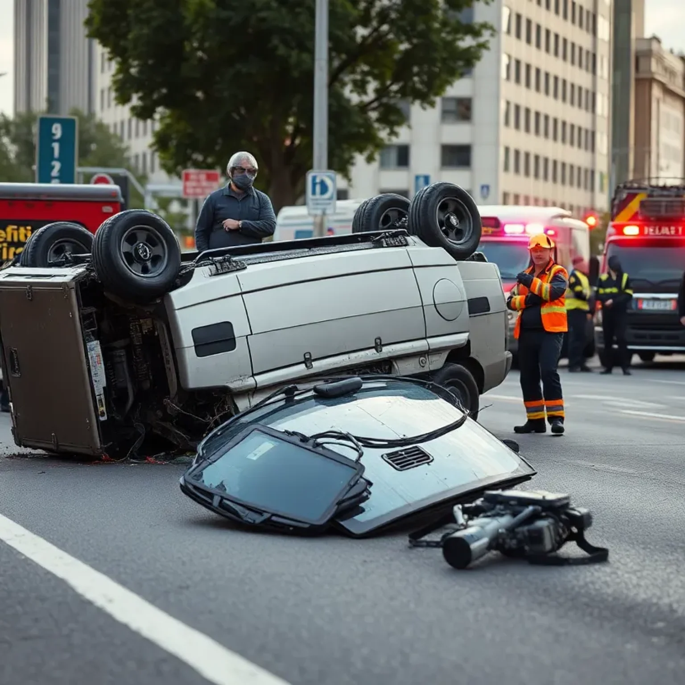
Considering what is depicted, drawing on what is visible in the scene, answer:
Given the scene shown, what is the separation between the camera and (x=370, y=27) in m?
39.6

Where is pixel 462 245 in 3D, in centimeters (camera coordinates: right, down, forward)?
(93, -76, 1258)

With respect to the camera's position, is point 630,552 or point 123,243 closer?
point 630,552

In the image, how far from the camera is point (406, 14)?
39.3 m

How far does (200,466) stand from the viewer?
8.08 metres

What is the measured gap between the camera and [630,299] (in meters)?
24.7

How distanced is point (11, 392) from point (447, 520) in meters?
5.02

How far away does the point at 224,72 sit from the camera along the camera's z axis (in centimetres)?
3706

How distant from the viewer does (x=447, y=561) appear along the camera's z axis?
6543 millimetres

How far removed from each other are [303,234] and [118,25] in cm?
1179

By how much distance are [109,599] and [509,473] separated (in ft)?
8.85

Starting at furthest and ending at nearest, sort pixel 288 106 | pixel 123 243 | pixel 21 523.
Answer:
pixel 288 106
pixel 123 243
pixel 21 523

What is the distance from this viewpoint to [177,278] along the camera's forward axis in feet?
34.8

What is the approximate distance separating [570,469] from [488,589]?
4701 mm

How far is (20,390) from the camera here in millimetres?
11273

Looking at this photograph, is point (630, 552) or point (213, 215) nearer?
point (630, 552)

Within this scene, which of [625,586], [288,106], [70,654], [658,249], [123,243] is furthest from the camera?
[288,106]

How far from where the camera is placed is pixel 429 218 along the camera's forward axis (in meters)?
12.3

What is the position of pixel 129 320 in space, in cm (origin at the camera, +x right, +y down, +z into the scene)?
(-146, -15, 1104)

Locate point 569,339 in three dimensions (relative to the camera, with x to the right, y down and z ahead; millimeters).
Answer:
(3528, -52, 25062)

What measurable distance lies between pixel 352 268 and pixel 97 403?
2.06 metres

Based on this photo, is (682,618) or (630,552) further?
(630,552)

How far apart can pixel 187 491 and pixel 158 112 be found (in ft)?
110
